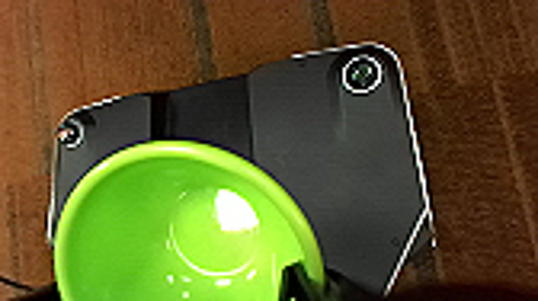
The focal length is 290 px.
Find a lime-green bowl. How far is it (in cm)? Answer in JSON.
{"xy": [184, 228], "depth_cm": 16.8}
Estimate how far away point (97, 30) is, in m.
0.923
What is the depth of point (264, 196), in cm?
13.9
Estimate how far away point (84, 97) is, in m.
0.922
